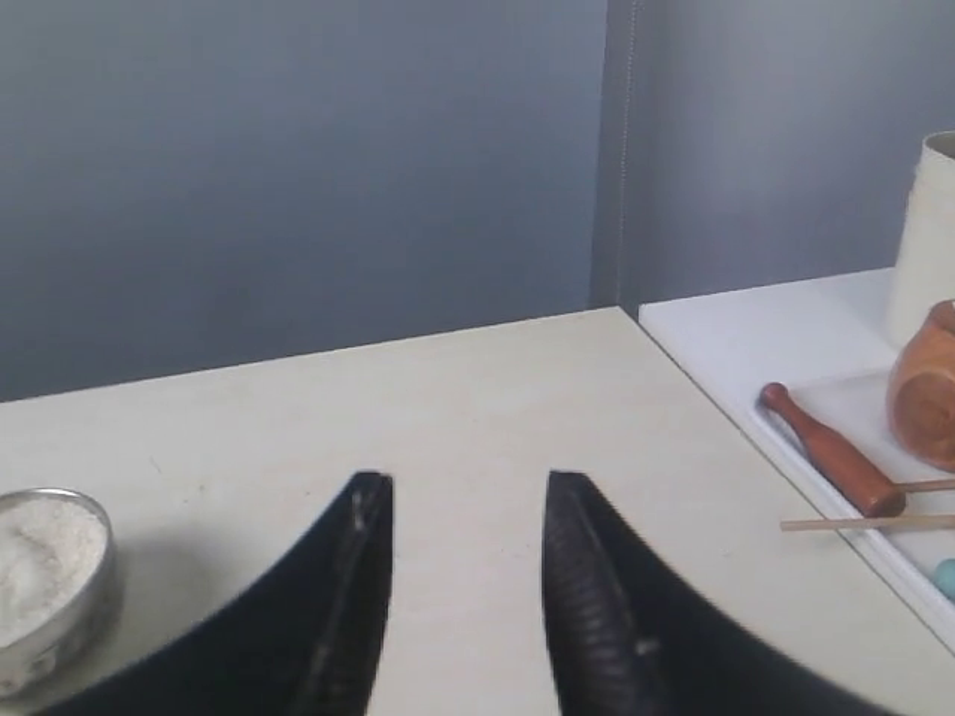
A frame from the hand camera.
Homework: given the wrist camera view, must the robot's hand move up or down to point directly at the bowl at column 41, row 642?
Down.
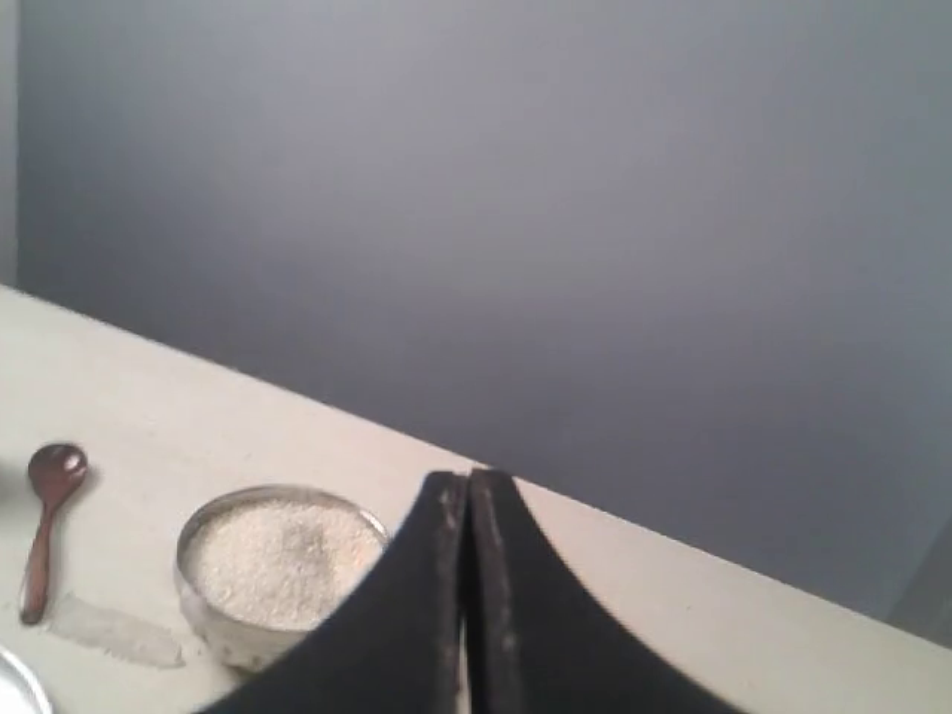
Homework: given the wrist camera view, must the robot's hand move up or down to point directly at the bowl at column 243, row 643?
Down.
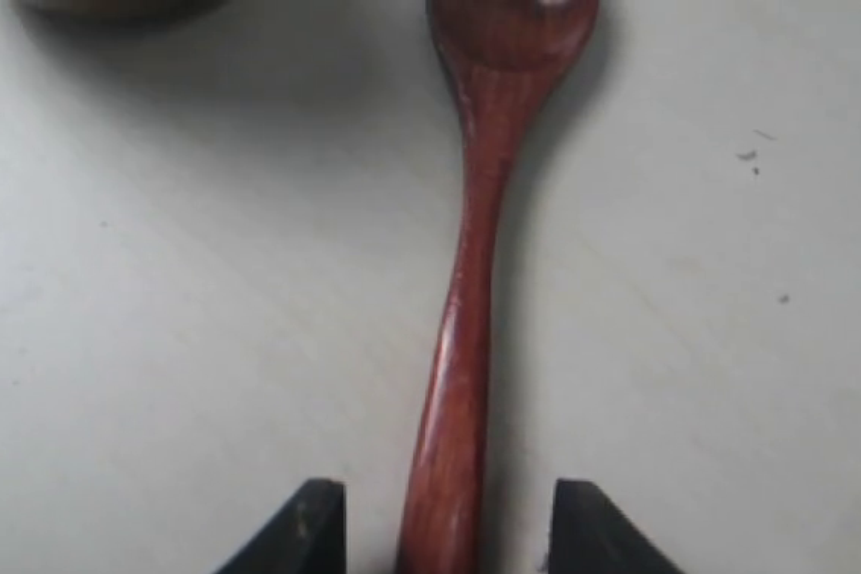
Homework: given the wrist camera view, must the robot's hand move up or down to point directly at the spoon at column 507, row 52?
Up.
